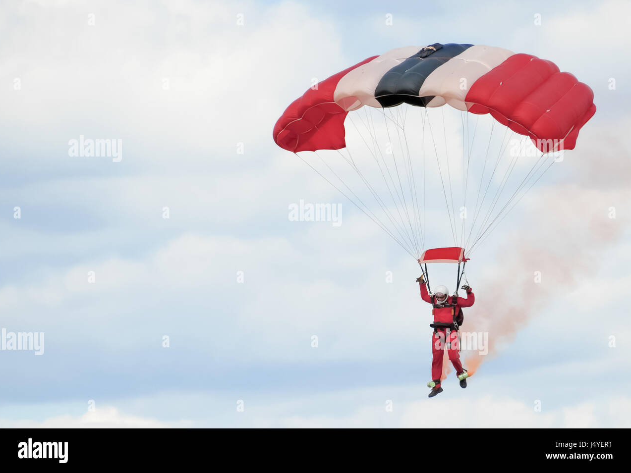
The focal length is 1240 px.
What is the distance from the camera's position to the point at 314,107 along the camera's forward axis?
1037 inches

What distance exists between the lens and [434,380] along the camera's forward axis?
79.3ft

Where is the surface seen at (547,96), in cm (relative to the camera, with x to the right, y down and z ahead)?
(451, -271, 2411)

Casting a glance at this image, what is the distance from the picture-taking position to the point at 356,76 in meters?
25.1

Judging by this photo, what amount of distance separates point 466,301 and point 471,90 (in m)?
4.07

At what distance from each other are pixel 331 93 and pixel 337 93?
263 millimetres

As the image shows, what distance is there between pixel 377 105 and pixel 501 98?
2651mm

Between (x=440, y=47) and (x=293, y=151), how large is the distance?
161 inches

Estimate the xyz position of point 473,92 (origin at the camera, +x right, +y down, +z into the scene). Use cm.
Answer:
(303, -277, 2383)

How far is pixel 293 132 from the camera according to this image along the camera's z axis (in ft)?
88.5

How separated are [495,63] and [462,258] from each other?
404 cm

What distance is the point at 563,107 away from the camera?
24079mm

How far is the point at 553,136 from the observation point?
77.4ft

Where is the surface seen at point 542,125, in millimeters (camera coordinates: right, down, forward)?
(4312, -2118, 23579)

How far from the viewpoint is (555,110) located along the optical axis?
78.4 feet

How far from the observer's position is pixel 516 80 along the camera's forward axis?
24.1m

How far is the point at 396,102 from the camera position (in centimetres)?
2458

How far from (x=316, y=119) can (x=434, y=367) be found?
6.13 m
